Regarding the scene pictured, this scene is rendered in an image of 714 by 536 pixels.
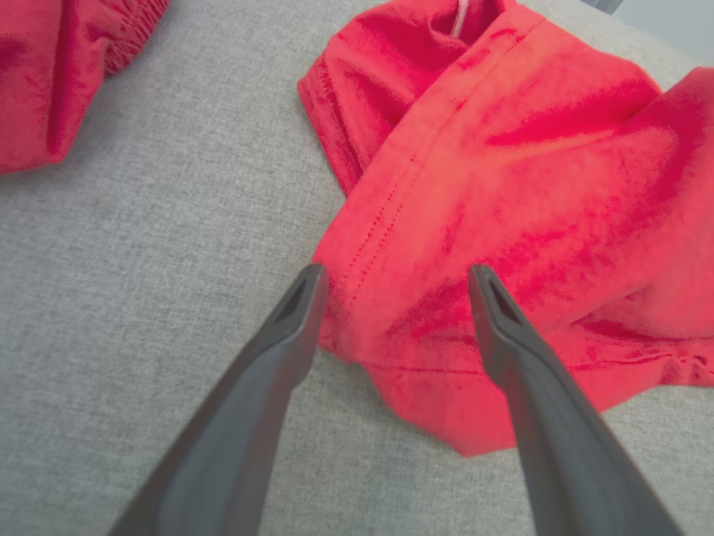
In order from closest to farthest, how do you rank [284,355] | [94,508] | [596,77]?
[284,355] < [94,508] < [596,77]

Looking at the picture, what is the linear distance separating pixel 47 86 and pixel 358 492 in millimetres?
159

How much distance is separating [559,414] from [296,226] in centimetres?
10.8

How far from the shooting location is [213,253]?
13.5 cm

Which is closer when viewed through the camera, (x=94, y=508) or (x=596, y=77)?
(x=94, y=508)

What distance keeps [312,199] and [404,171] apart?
41mm

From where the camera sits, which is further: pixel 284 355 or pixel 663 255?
pixel 663 255

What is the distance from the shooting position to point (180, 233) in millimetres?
135

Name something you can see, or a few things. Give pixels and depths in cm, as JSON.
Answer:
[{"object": "garment", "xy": [543, 201], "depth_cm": 13.2}]

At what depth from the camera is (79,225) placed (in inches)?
5.14

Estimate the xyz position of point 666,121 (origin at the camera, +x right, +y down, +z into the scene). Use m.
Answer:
(0.125, -0.059, 0.133)

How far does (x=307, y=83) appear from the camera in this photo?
0.498 feet

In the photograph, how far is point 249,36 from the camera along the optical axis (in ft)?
0.560

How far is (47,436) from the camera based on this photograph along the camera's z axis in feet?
0.370

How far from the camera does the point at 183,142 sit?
146 millimetres

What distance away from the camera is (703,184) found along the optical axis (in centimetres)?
11.5

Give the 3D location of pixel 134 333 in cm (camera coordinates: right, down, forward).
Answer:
(-7.2, 2.1, 12.4)

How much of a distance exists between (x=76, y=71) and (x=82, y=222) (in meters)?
0.049
